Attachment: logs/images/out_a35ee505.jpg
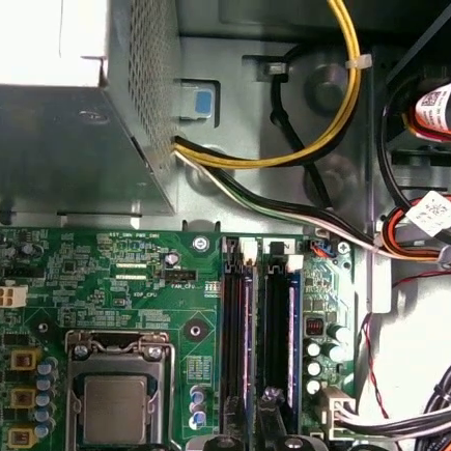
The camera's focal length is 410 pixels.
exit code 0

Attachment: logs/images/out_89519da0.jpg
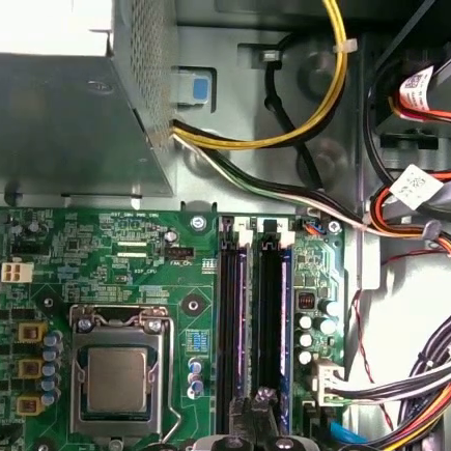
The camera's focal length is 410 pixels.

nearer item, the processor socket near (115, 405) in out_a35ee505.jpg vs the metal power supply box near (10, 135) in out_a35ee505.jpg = The metal power supply box
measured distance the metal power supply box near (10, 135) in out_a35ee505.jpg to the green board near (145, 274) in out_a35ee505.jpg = 12 centimetres
